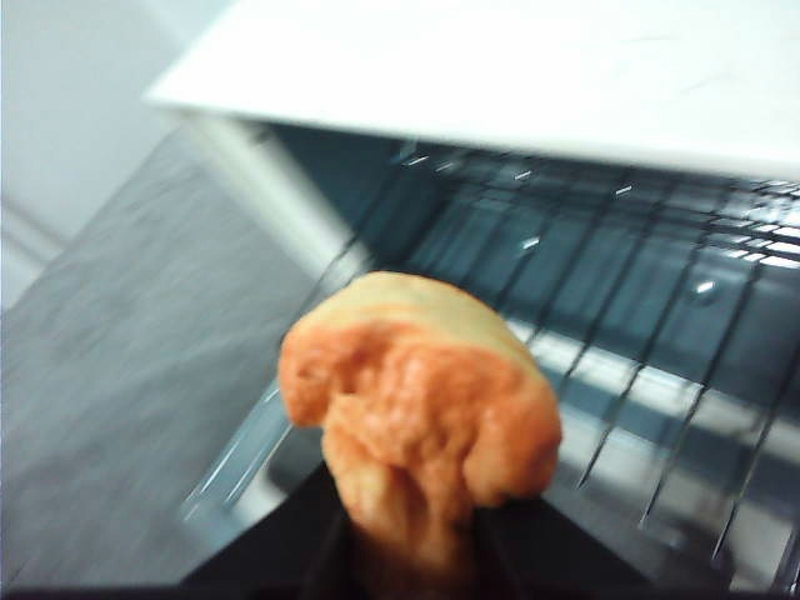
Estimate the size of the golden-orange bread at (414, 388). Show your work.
True size ~ 4.4 cm
Edges: (366, 275), (470, 520)
Apparent size = sqrt((470 - 366)**2 + (520 - 275)**2) = 266 px
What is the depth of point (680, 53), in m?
0.120
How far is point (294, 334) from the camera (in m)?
0.087
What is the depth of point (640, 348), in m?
0.280
